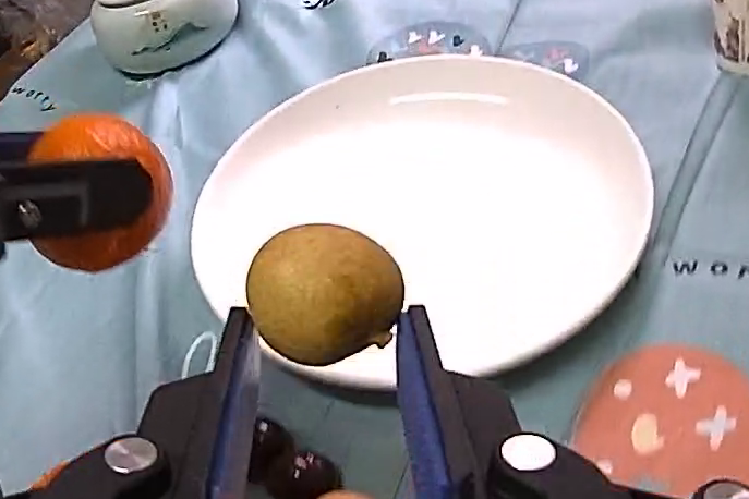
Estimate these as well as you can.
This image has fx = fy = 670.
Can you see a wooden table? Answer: no
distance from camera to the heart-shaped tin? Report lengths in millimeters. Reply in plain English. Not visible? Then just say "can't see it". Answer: can't see it
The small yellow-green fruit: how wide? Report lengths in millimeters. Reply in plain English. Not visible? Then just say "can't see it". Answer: 27 millimeters or so.
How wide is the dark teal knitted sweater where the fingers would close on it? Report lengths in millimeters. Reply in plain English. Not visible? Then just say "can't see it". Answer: can't see it
